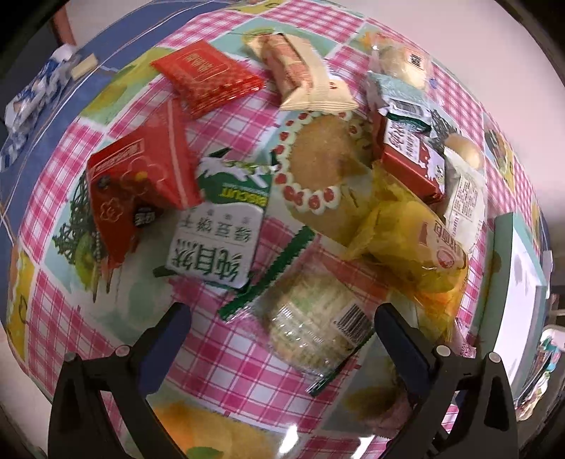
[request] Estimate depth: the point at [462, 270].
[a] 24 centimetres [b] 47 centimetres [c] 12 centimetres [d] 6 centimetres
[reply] c
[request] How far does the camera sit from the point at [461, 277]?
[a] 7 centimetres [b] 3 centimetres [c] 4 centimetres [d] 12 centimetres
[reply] d
